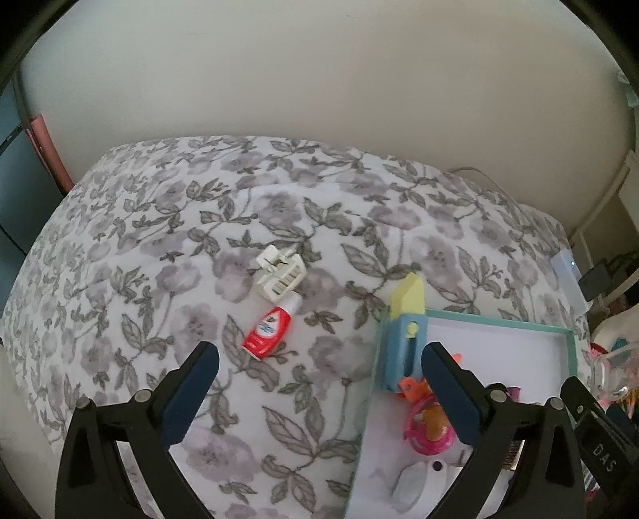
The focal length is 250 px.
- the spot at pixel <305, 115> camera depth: 40 centimetres
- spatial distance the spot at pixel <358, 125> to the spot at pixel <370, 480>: 51 centimetres
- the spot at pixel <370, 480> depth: 16 centimetres
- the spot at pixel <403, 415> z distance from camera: 19 centimetres
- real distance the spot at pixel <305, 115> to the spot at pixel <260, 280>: 35 centimetres
